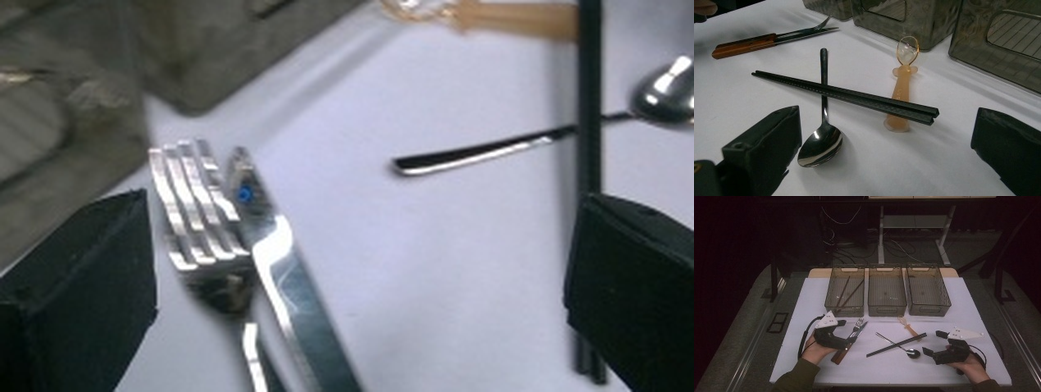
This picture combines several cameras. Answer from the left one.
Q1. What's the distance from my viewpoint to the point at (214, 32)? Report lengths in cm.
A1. approximately 20.1 cm

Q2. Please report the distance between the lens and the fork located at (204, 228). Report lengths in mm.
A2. approximately 183 mm

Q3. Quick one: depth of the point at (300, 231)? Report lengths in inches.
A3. approximately 7.6 in

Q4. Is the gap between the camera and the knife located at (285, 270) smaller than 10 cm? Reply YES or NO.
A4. NO

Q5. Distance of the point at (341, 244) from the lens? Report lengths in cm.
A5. approximately 19.3 cm

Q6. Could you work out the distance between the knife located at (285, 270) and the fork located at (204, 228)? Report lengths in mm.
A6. approximately 33 mm

